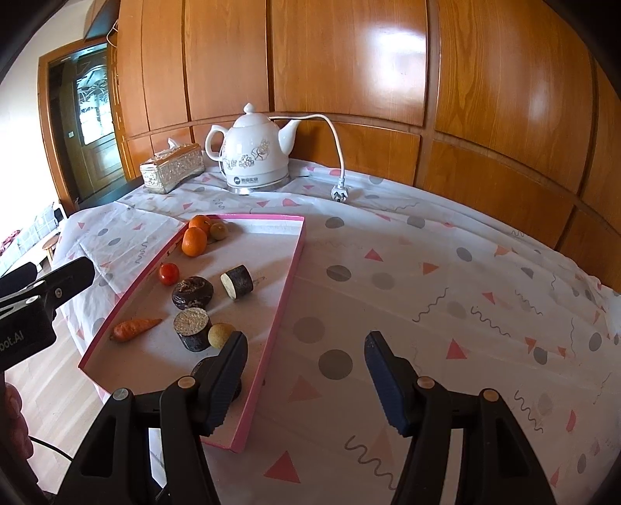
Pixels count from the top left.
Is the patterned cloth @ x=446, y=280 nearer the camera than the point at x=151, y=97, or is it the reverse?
The patterned cloth @ x=446, y=280.
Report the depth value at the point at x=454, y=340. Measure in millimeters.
212 millimeters.
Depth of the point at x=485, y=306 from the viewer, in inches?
9.6 inches.
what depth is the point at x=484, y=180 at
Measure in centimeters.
35.0 centimeters.
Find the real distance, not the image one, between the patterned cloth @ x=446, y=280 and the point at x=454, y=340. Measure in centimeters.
9.7 centimeters.
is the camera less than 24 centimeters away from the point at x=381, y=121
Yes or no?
No.
